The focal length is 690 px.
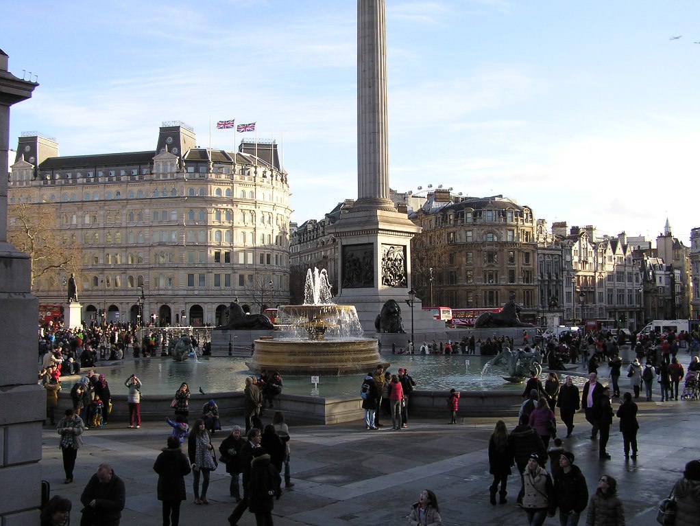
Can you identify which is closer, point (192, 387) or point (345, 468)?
point (345, 468)

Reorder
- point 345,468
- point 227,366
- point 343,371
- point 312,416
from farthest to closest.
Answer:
point 227,366 → point 343,371 → point 312,416 → point 345,468

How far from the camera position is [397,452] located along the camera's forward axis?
1338 centimetres

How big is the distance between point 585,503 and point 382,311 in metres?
30.7

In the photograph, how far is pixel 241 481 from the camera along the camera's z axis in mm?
11673

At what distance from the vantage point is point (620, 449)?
13747 mm

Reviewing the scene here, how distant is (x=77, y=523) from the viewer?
9.13 meters

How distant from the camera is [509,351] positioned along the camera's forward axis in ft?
75.3

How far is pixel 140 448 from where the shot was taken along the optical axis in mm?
13940

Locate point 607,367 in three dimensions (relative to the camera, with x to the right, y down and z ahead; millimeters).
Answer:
(12221, 4970, 32712)

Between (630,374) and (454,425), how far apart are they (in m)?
7.96

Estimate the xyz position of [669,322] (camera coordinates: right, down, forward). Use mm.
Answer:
(27313, 5071, 58829)

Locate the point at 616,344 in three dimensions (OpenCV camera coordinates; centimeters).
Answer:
(1388, 423, 3581)

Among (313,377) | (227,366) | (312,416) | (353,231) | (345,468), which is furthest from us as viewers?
(353,231)

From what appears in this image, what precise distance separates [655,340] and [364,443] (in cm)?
3134

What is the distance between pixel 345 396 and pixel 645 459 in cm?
735

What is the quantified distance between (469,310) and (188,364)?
4982 centimetres

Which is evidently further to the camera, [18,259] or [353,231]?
[353,231]

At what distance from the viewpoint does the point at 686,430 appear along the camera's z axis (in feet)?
52.1

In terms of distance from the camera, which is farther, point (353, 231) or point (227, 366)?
point (353, 231)

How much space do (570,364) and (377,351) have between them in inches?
431

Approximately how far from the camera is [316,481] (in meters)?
11.3

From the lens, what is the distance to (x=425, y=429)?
52.6 feet
